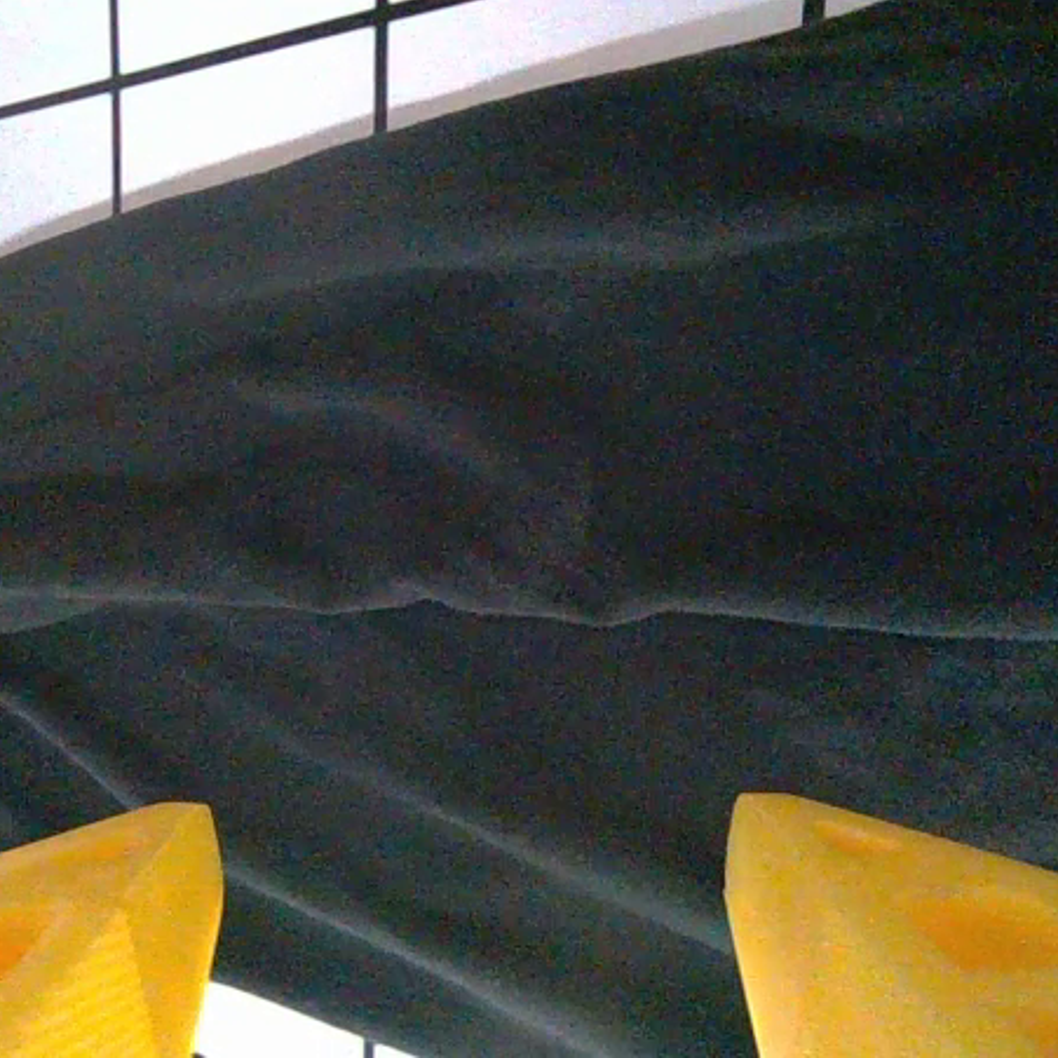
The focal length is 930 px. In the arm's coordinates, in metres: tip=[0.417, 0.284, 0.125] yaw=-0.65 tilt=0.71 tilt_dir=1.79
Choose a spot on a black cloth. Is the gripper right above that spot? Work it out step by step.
Black cloth: at (641, 402)
Spot straight below the gripper: (764, 664)
Error right in the image ≈ -0.023 m
Error up in the image ≈ 0.052 m
Image right, in the arm's axes = (cos(yaw), sin(yaw)) = (cos(-0.65), sin(-0.65)) = (0.796, -0.605)
Image up, in the arm's axes = (-sin(yaw), cos(yaw)) = (0.605, 0.796)
Move = error right * image right + error up * image up = -0.023 * (0.796, -0.605) + 0.052 * (0.605, 0.796) = (0.013, 0.055) m
New position = tip + move = (0.417, 0.284) + (0.013, 0.055) = (0.430, 0.339) m
Length of the move = sqrt(0.013^2 + 0.055^2) = 0.057 m
Lined up (within 0.02 m)? 0.057 >= 0.02, so no
